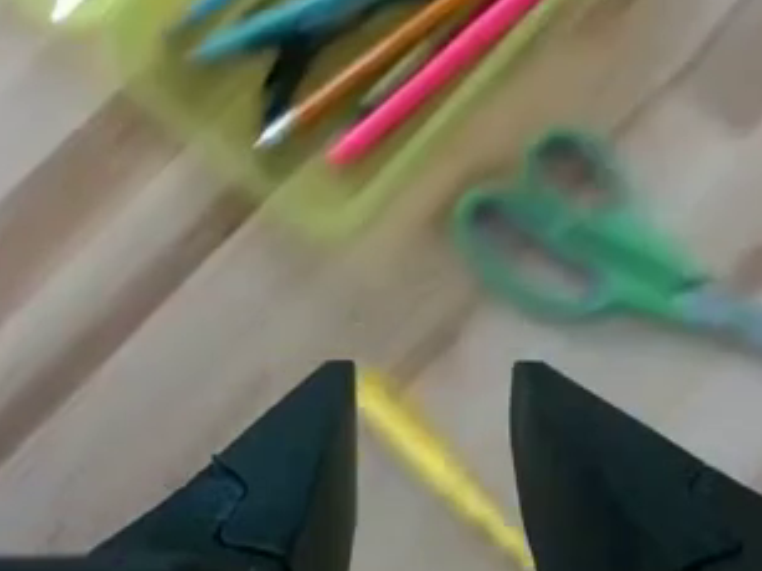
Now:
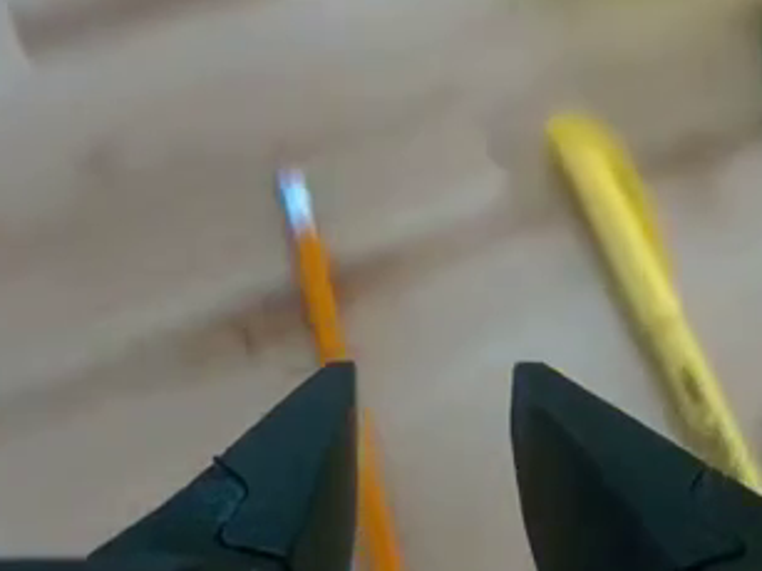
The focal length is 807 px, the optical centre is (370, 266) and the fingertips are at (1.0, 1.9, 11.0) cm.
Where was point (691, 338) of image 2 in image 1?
[471, 497]
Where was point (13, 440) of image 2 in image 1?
out of view
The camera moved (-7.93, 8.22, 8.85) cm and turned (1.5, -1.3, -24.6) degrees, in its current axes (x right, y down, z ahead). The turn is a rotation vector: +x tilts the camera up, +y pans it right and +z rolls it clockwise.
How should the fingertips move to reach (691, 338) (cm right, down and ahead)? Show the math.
In image 1: (471, 497)
Lens distortion: small
Without the rotation = (471, 497) rotated by (-1.5, 1.3, 24.6) degrees = (379, 545)
Disparity in x = 379 - 691 = -312 px
Pixels from centre = 379 - 370 = 9 px
Depth = (focal length * move right - pixels from centre * move ahead) / disparity = (807 * (-7.93) - 9 * 8.85) / (-312) = (-6399.51 - 79.65) / (-312) = -6479.16 / (-312) = 20.8 cm
Right of the camera = (x - centre x) * depth / focal length = (691 - 370) * 20.8 / 807 = 8.3 cm
Down from the camera = (y - centre y) * depth / focal length = (338 - 266) * 20.8 / 807 = 1.9 cm
From the fingertips = (right, down, depth) - fingertips = (8.3, 1.9, 20.8) - (1.0, 1.9, 11.0) = (7.3, 0.0, 9.8) cm
Is that point where the fingertips would close? no
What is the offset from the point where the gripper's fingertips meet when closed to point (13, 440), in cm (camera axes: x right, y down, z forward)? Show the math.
In image 1: out of view, so can't triangulate
Depth: about 19.7 cm
Right of the camera = (x - centre x) * depth / focal length = (13 - 370) * 19.7 / 807 = -8.7 cm
Down from the camera = (y - centre y) * depth / focal length = (440 - 266) * 19.7 / 807 = 4.2 cm
From the fingertips = (right, down, depth) - fingertips = (-8.7, 4.2, 19.7) - (1.0, 1.9, 11.0) = (-9.7, 2.3, 8.7) cm
Is that point where the fingertips would close? no
